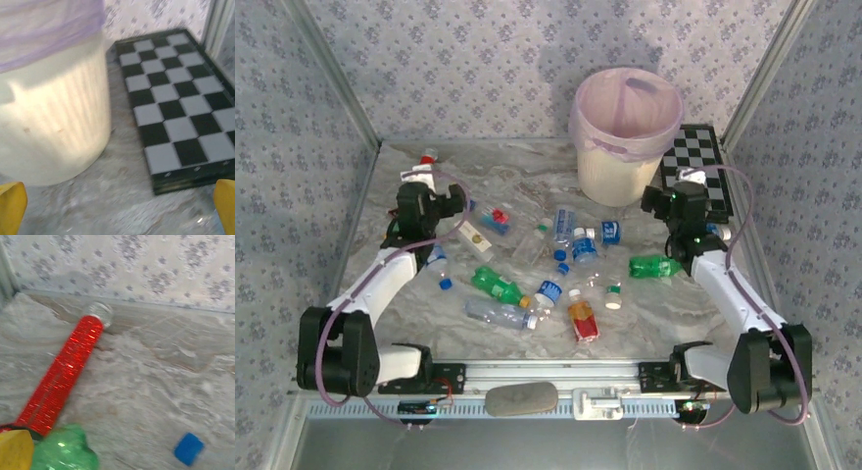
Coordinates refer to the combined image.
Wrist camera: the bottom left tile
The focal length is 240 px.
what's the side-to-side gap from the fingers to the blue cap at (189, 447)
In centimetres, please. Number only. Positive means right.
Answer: 4.2
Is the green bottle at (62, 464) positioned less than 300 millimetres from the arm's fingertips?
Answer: yes
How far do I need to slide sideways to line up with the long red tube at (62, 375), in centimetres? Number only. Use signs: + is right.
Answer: -10.9
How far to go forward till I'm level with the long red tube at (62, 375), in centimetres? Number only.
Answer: 18.5
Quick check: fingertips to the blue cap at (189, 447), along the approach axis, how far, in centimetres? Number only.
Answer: 10.7
